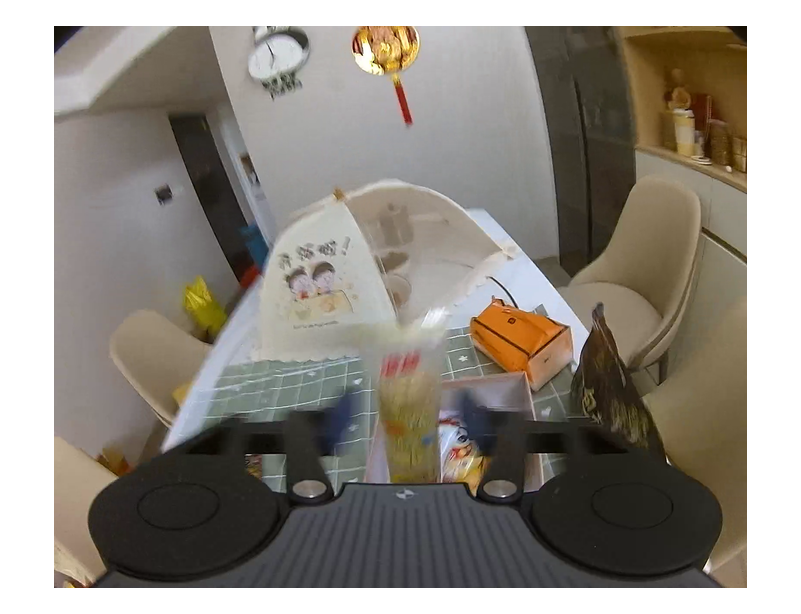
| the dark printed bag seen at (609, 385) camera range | 10.7 inches |
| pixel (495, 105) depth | 58.4 inches |
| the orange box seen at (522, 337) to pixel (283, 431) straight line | 15.7 inches |
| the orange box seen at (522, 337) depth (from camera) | 16.7 inches |
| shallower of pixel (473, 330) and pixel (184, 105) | pixel (473, 330) |
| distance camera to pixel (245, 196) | 131.3 inches |
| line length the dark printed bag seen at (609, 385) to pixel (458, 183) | 68.7 inches |
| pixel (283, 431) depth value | 3.1 inches |
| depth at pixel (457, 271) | 28.4 inches |
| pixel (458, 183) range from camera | 69.9 inches |
